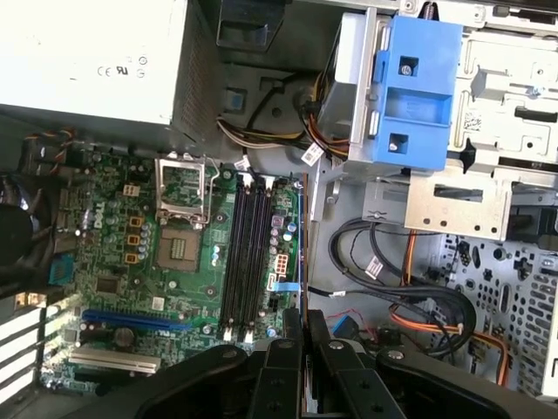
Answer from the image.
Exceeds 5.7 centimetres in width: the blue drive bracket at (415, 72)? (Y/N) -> N.
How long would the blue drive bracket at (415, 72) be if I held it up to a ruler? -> About 8.2 centimetres, I think.
